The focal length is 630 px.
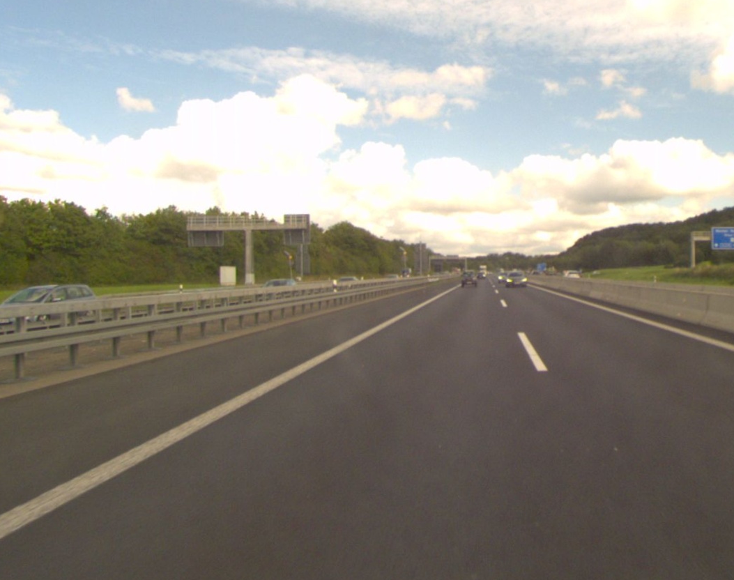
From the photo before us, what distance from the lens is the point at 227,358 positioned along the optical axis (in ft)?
45.5

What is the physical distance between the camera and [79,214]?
8506 centimetres

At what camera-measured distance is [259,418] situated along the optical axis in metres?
7.95

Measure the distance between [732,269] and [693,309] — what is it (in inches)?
2091

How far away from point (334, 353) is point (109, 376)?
4.00 m

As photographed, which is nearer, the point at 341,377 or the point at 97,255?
the point at 341,377

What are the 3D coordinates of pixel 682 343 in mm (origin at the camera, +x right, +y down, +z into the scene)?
(6597, 1120, 12181)

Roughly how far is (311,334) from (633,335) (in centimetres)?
881

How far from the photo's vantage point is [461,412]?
24.8 ft

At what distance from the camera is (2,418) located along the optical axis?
9.08 meters

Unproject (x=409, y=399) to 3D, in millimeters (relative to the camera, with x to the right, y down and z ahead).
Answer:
(647, 1452, 8528)

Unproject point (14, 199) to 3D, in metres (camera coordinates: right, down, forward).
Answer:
(-37.00, -9.93, 78.72)

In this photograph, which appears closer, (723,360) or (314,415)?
(314,415)

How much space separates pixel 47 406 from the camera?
31.7 ft

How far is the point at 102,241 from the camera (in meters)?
88.2

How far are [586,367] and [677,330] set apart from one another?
5.99 meters

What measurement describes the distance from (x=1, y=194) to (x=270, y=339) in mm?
70359

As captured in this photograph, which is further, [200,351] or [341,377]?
[200,351]

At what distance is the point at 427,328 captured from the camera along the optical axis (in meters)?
18.1

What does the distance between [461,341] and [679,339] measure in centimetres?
491

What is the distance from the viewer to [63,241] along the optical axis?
81.2 metres

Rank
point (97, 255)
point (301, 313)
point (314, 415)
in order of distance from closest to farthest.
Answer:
point (314, 415) < point (301, 313) < point (97, 255)

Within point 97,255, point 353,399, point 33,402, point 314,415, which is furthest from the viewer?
point 97,255
